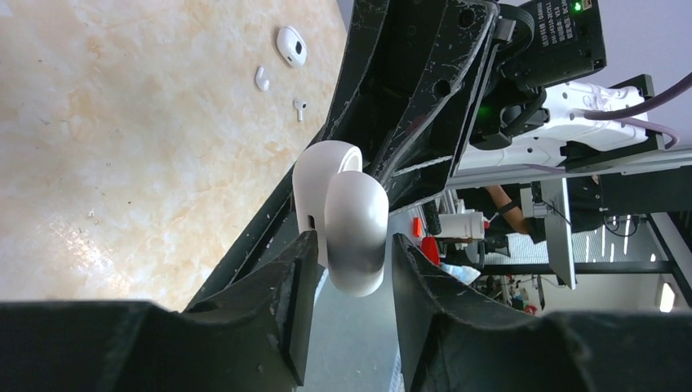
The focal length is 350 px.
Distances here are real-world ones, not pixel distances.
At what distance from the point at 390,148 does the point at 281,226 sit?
0.315 meters

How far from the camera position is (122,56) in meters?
0.282

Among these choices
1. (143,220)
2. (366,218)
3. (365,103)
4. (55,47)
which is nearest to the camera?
(366,218)

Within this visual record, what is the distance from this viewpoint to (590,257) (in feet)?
14.057

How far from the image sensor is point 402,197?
193mm

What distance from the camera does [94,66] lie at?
261mm

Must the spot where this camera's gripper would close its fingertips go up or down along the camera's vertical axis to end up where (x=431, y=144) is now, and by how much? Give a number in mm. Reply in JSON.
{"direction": "up", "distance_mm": 48}

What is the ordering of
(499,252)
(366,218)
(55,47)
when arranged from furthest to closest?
(499,252) → (55,47) → (366,218)

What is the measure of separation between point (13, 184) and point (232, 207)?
183 millimetres

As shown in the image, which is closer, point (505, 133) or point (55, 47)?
point (55, 47)

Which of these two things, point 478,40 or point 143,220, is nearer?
point 478,40

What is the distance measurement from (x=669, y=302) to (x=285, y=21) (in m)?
5.166

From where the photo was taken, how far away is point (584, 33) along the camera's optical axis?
8.13 inches

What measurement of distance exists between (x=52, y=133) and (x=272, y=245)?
9.68 inches

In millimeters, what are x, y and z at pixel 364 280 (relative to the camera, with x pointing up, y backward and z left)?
(-33, -138, -5)

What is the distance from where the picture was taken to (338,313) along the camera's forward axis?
55.5 cm

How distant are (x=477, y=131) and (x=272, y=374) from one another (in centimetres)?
27.7

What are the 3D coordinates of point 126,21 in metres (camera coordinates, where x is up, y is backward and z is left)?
(0.144, -0.288, 0.186)

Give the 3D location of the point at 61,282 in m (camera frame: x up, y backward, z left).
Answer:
(-0.057, -0.230, 0.191)

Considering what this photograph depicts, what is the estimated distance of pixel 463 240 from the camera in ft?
3.858

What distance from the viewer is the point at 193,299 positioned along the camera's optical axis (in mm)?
322

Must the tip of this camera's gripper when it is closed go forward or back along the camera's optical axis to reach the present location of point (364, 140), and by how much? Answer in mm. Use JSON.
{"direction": "forward", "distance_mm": 49}

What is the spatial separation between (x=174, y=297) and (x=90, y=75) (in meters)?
0.187

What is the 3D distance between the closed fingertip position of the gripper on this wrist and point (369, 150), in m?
0.072

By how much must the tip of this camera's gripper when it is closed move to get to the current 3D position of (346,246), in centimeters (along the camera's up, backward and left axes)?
(0.1, 1.8, 0.2)

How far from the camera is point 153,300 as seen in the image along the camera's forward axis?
0.287 meters

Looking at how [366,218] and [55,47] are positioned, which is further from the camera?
[55,47]
